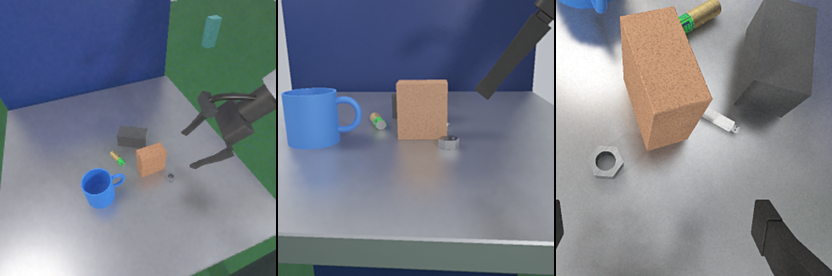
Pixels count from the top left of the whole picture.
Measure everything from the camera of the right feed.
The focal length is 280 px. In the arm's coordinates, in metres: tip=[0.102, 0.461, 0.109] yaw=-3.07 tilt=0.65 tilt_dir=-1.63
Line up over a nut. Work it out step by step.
Nut: at (598, 155)
Spot straight below the gripper: (648, 220)
Gap right in the picture ~ -0.043 m
Gap up in the picture ~ 0.052 m
Picture right, in the arm's axes = (cos(yaw), sin(yaw)) = (cos(-3.07), sin(-3.07)) = (-0.997, -0.072)
Picture up, in the arm's axes = (-sin(yaw), cos(yaw)) = (0.072, -0.997)
Move = gap right * picture right + gap up * picture up = -0.043 * (-0.997, -0.072) + 0.052 * (0.072, -0.997) = (0.047, -0.049) m
New position = tip + move = (0.102, 0.461) + (0.047, -0.049) = (0.149, 0.412) m
Length of the move = sqrt(0.047**2 + (-0.049)**2) = 0.068 m
Lined up already (within 0.02 m)? 0.068 >= 0.02, so no
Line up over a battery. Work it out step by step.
Battery: at (700, 14)
Spot straight below the gripper: (648, 220)
Gap right in the picture ~ 0.049 m
Gap up in the picture ~ 0.201 m
Picture right, in the arm's axes = (cos(yaw), sin(yaw)) = (cos(-3.07), sin(-3.07)) = (-0.997, -0.072)
Picture up, in the arm's axes = (-sin(yaw), cos(yaw)) = (0.072, -0.997)
Move = gap right * picture right + gap up * picture up = 0.049 * (-0.997, -0.072) + 0.201 * (0.072, -0.997) = (-0.034, -0.204) m
New position = tip + move = (0.102, 0.461) + (-0.034, -0.204) = (0.068, 0.257) m
Length of the move = sqrt((-0.034)**2 + (-0.204)**2) = 0.207 m
Lined up already (within 0.02 m)? 0.207 >= 0.02, so no
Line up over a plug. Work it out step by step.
Plug: at (721, 120)
Spot straight below the gripper: (648, 220)
Gap right in the picture ~ 0.067 m
Gap up in the picture ~ 0.089 m
Picture right, in the arm's axes = (cos(yaw), sin(yaw)) = (cos(-3.07), sin(-3.07)) = (-0.997, -0.072)
Picture up, in the arm's axes = (-sin(yaw), cos(yaw)) = (0.072, -0.997)
Move = gap right * picture right + gap up * picture up = 0.067 * (-0.997, -0.072) + 0.089 * (0.072, -0.997) = (-0.060, -0.094) m
New position = tip + move = (0.102, 0.461) + (-0.060, -0.094) = (0.042, 0.367) m
Length of the move = sqrt((-0.060)**2 + (-0.094)**2) = 0.112 m
Lined up already (within 0.02 m)? 0.112 >= 0.02, so no
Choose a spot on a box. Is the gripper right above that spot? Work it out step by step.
Box: at (662, 76)
Spot straight below the gripper: (648, 220)
Gap right in the picture ~ 0.002 m
Gap up in the picture ~ 0.086 m
Picture right, in the arm's axes = (cos(yaw), sin(yaw)) = (cos(-3.07), sin(-3.07)) = (-0.997, -0.072)
Picture up, in the arm's axes = (-sin(yaw), cos(yaw)) = (0.072, -0.997)
Move = gap right * picture right + gap up * picture up = 0.002 * (-0.997, -0.072) + 0.086 * (0.072, -0.997) = (0.004, -0.086) m
New position = tip + move = (0.102, 0.461) + (0.004, -0.086) = (0.106, 0.375) m
Length of the move = sqrt(0.004**2 + (-0.086)**2) = 0.086 m
Lined up (within 0.02 m)? 0.086 >= 0.02, so no
